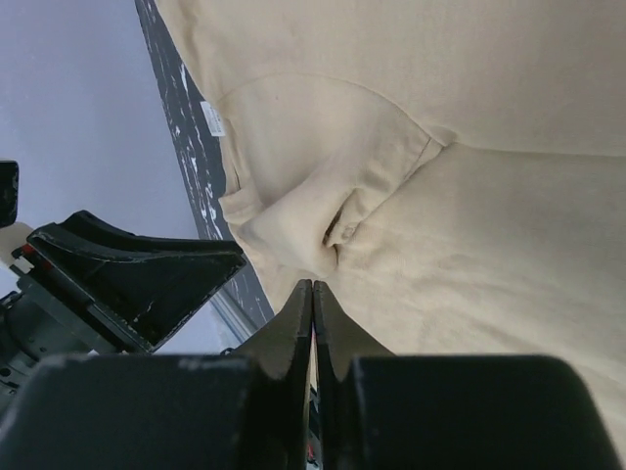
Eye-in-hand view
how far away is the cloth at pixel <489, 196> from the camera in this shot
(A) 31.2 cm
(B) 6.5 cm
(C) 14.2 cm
C
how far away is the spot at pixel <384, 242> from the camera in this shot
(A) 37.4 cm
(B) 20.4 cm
B
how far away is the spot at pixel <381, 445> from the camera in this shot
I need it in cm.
3.0 cm
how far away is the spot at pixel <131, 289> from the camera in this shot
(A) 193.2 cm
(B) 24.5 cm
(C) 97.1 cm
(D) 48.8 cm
B
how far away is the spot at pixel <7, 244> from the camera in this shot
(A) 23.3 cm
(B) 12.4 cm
A
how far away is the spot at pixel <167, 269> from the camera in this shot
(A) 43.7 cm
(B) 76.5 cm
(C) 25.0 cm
C
